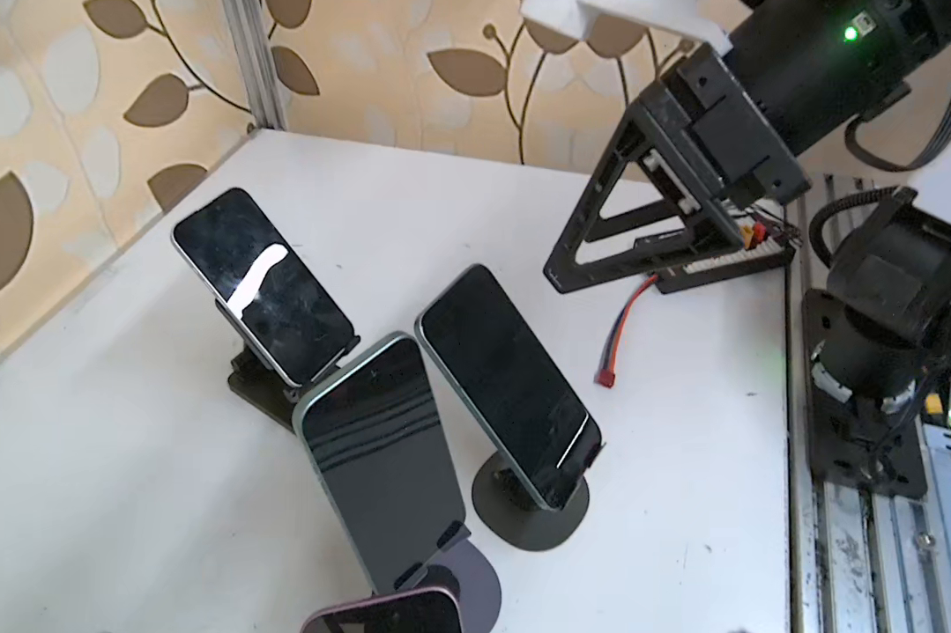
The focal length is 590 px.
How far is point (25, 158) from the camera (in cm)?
60.3
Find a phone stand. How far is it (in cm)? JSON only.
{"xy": [530, 526], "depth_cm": 42.1}
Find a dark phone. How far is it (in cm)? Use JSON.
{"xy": [489, 353], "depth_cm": 36.6}
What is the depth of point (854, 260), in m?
0.40
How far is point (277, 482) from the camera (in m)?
0.46
